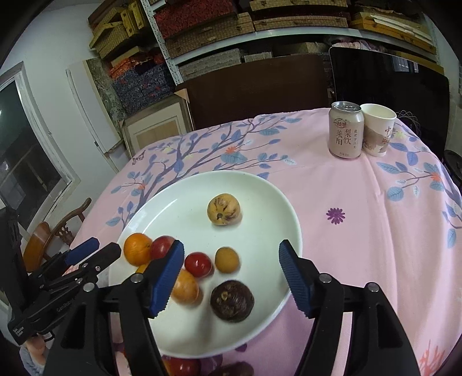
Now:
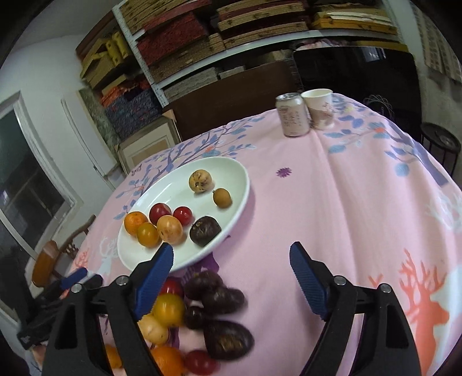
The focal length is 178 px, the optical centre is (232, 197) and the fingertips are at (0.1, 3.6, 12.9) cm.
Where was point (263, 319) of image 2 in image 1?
out of view
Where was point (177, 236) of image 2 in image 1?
[191, 300]
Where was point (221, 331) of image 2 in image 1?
out of view
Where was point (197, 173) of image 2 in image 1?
[222, 202]
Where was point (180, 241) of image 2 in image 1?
[194, 305]
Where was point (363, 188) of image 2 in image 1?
[419, 261]
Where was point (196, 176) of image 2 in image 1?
[220, 206]
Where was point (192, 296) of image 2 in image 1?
out of view
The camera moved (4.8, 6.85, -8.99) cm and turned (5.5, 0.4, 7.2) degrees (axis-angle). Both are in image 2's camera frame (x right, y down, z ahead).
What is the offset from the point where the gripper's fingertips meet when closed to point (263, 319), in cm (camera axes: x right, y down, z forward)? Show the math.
In image 1: out of view, so can't triangulate
Estimated depth ~ 14.0 cm
Right of the camera ~ 3.0 cm
Down from the camera ~ 11.7 cm
Offset = (right, down, depth) - fingertips = (3.0, 11.7, 14.0) - (0.1, 3.6, 12.9) = (2.9, 8.1, 1.1) cm
Between the fingers? no
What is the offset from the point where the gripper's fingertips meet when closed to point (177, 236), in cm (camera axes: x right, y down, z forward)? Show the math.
In image 1: (191, 300)
Lens distortion: too large to triangulate
Estimated depth ~ 23.4 cm
Right of the camera ~ -7.5 cm
Down from the camera ~ 5.3 cm
Offset = (right, down, depth) - fingertips = (-7.5, 5.3, 23.4) - (0.1, 3.6, 12.9) = (-7.6, 1.7, 10.5) cm
Between the fingers? no
